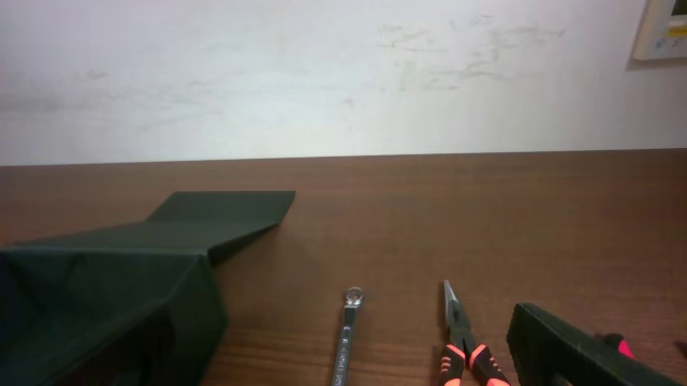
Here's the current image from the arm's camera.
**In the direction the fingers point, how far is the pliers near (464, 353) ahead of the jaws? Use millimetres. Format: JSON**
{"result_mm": 113}

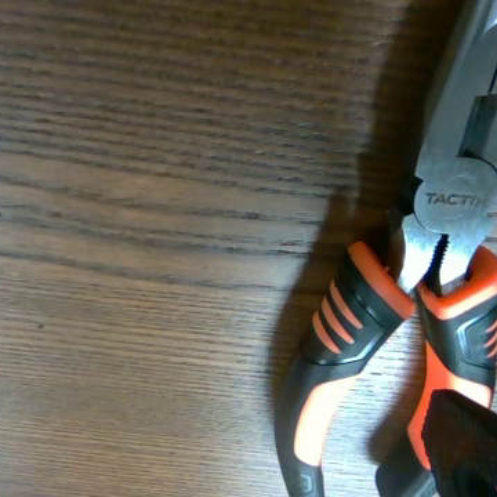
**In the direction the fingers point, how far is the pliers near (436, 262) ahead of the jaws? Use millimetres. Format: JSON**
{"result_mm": 14}

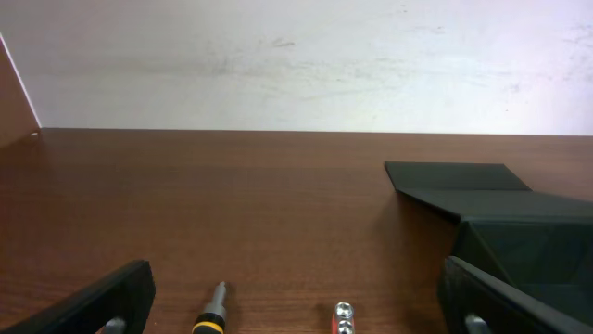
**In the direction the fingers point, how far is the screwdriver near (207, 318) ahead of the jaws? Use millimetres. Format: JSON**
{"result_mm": 91}

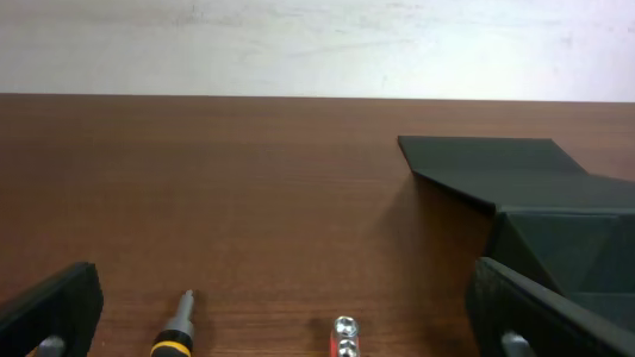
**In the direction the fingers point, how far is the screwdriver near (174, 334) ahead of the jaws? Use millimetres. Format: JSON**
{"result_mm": 93}

